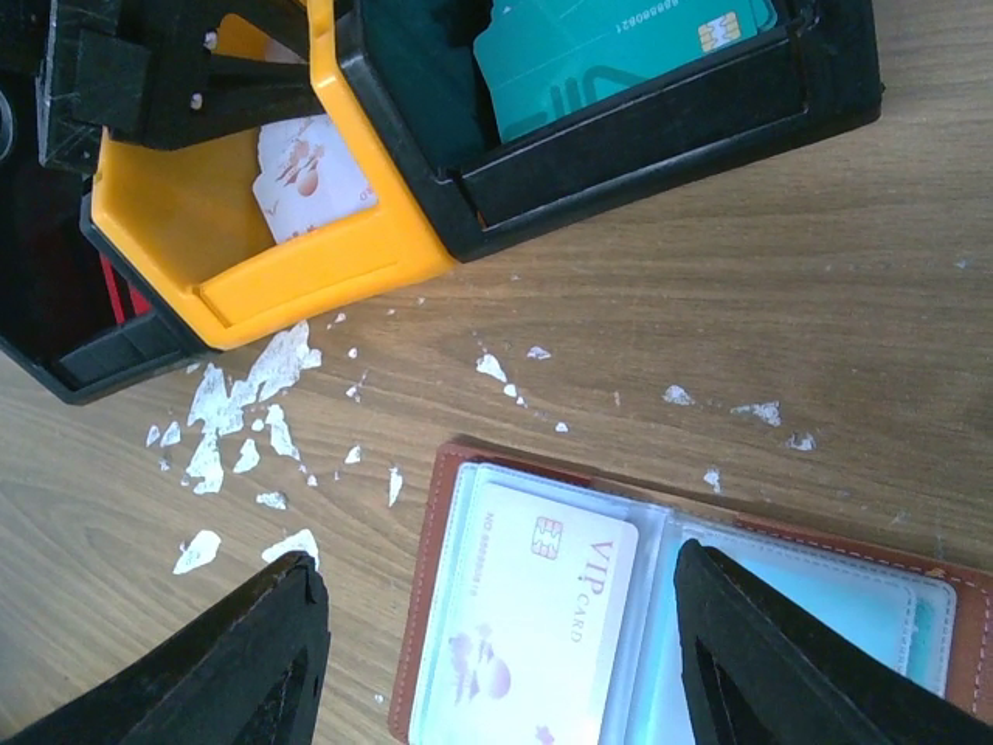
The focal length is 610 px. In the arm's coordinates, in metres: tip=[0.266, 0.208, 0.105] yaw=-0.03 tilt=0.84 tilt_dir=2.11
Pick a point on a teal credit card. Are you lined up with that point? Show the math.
Teal credit card: pixel (553, 58)
Going straight down, the gripper lands at: (662, 550)
Error right in the picture ≈ -0.023 m
Error up in the picture ≈ 0.158 m
Picture right, in the arm's axes = (cos(yaw), sin(yaw)) = (cos(-0.03), sin(-0.03)) = (1.000, -0.030)
Picture up, in the arm's axes = (-sin(yaw), cos(yaw)) = (0.030, 1.000)
Move = error right × picture right + error up × picture up = -0.023 × (1.000, -0.030) + 0.158 × (0.030, 1.000) = (-0.018, 0.159) m
Target = tip + move = (0.266, 0.208) + (-0.018, 0.159) = (0.248, 0.367) m
Distance to move = √((-0.018)² + 0.159²) = 0.160 m
Lined up (within 0.02 m)? 0.160 ≥ 0.02, so no
